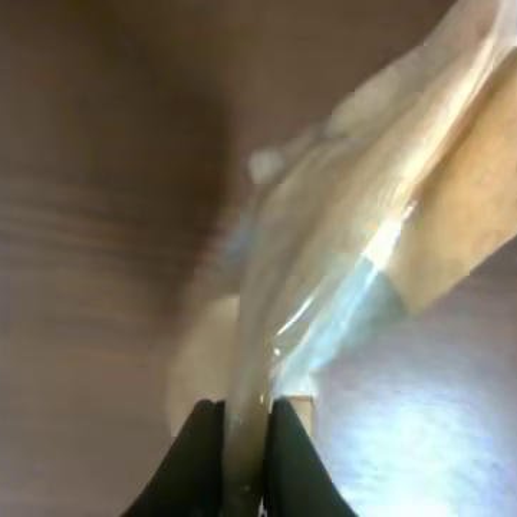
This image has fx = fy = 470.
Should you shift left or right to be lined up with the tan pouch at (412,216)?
right
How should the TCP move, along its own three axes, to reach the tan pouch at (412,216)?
right by 10.7 cm, down by 2.5 cm, forward by 19.9 cm
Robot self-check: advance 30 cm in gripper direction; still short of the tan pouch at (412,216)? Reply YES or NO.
NO
